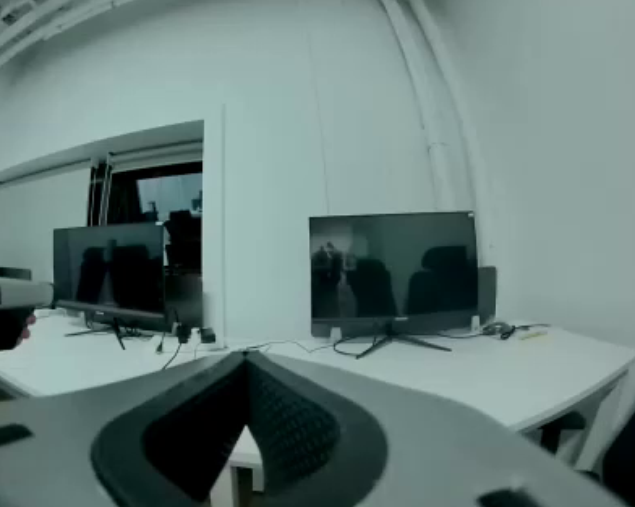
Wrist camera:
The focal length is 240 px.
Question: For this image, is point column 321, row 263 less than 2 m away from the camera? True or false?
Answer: true

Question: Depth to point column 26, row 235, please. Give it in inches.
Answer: 38.1 in

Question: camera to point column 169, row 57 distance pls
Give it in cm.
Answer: 100.6 cm

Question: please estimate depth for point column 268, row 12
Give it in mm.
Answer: 1089 mm

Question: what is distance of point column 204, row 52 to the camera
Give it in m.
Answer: 1.034 m

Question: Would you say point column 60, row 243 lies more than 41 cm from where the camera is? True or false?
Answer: true

